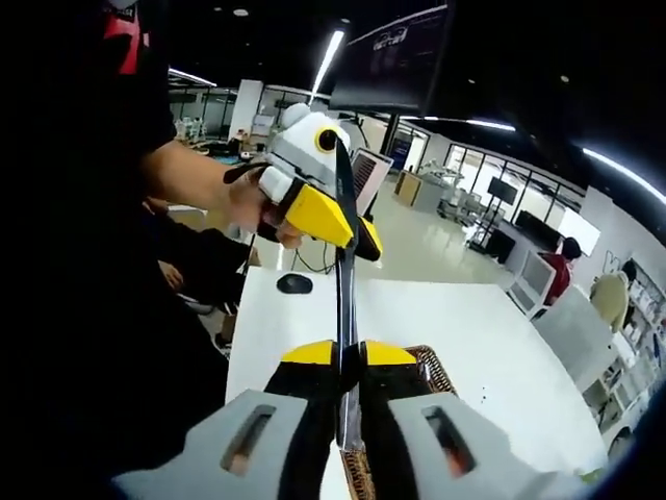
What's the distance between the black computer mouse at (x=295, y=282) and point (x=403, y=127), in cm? Approximately 700.0 cm
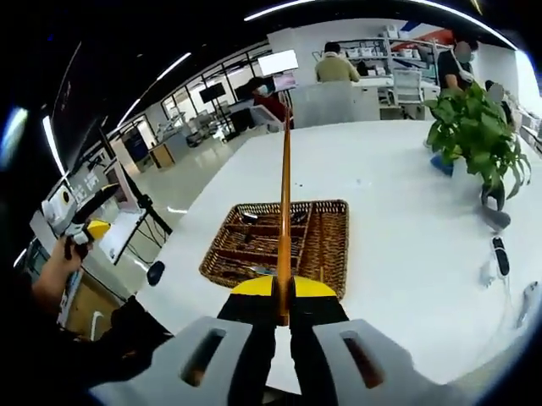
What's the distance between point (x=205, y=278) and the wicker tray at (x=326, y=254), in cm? Approximately 33.9 cm
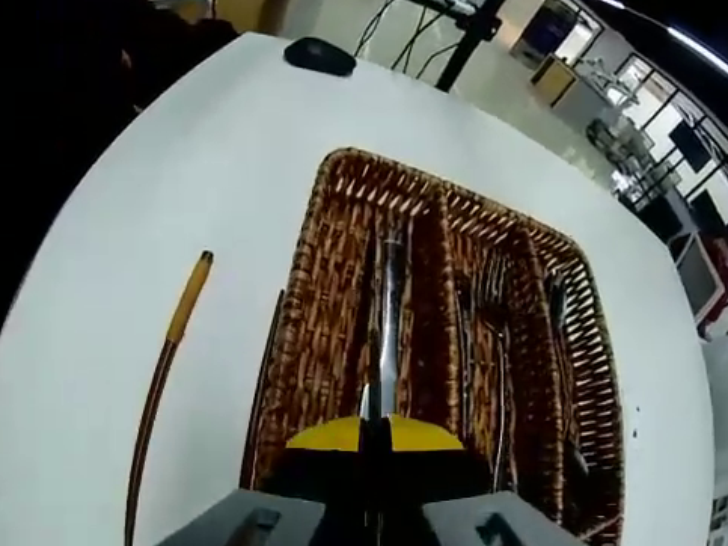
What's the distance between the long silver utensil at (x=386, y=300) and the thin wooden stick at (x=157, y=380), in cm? Approximately 15.3 cm
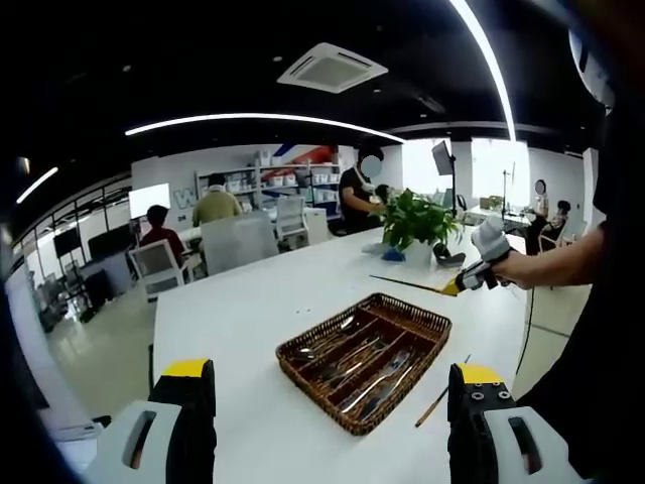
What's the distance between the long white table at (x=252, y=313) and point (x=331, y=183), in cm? Approximately 604.9 cm
